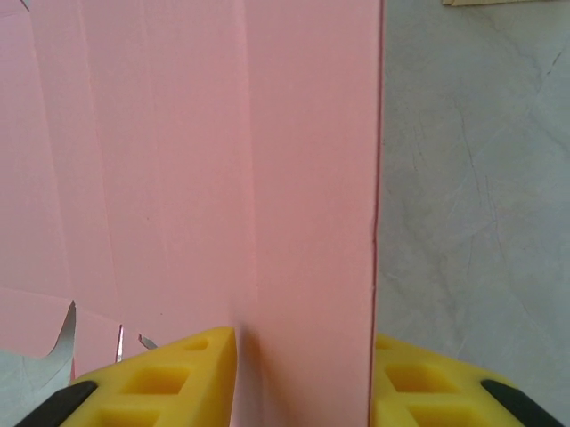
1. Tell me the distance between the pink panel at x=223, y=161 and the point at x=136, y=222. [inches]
2.5 inches.
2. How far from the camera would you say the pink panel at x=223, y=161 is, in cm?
10.2 centimetres.
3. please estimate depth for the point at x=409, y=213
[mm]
224 millimetres.
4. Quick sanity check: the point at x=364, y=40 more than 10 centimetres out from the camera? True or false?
False.
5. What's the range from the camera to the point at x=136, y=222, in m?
0.144 metres.
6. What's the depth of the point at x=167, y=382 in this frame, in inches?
2.8 inches.
